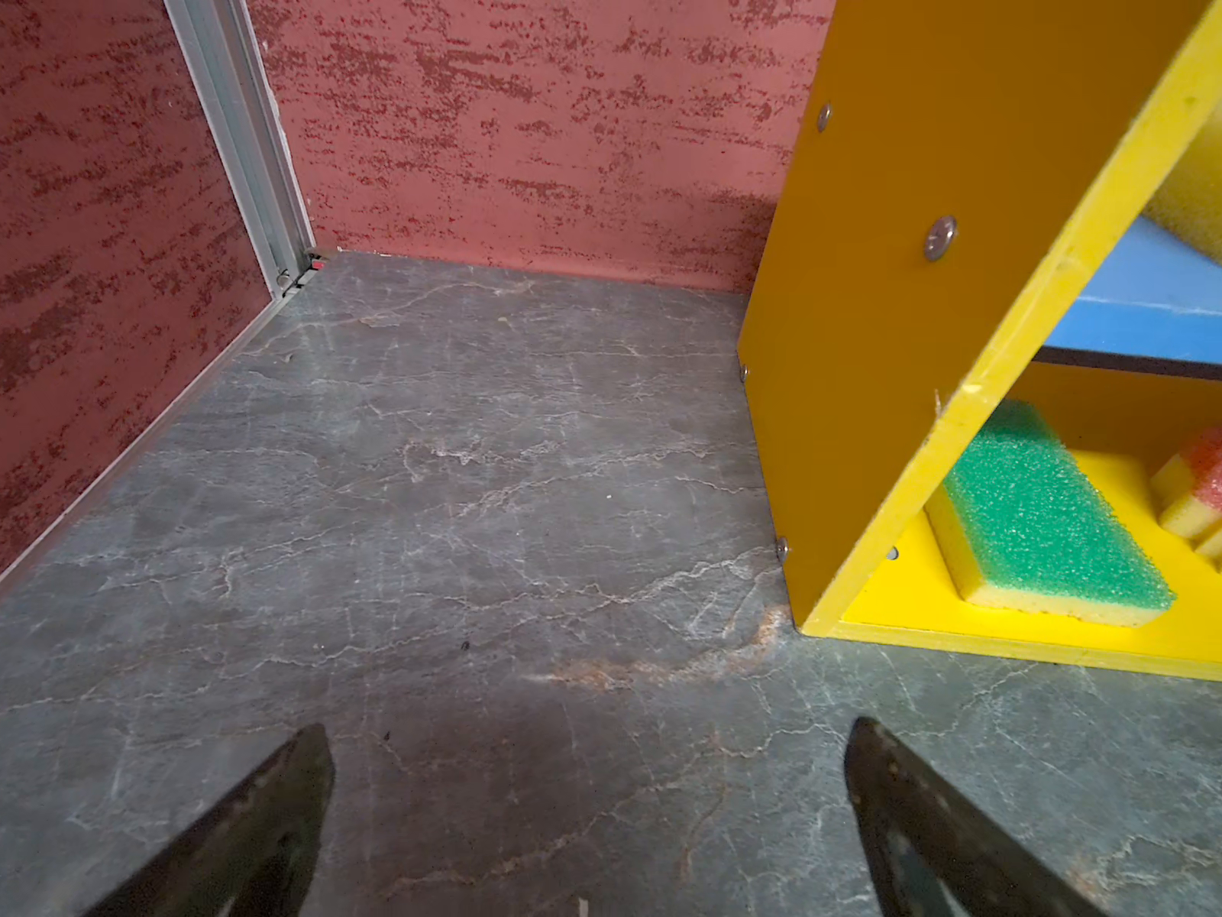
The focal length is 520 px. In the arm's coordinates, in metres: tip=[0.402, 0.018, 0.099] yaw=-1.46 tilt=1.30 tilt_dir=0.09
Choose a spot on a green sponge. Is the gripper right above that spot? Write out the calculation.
Green sponge: at (1042, 516)
Where the gripper would land: (563, 874)
Gap right in the picture ≈ 0.201 m
Gap up in the picture ≈ 0.107 m
Picture right, in the arm's axes = (cos(yaw), sin(yaw)) = (cos(-1.46), sin(-1.46)) = (0.111, -0.994)
Picture up, in the arm's axes = (-sin(yaw), cos(yaw)) = (0.994, 0.111)
Move = gap right × picture right + gap up × picture up = 0.201 × (0.111, -0.994) + 0.107 × (0.994, 0.111) = (0.129, -0.188) m
New position = tip + move = (0.402, 0.018) + (0.129, -0.188) = (0.531, -0.170) m
Length of the move = √(0.129² + (-0.188)²) = 0.228 m
Lined up (within 0.02 m)? 0.228 ≥ 0.02, so no
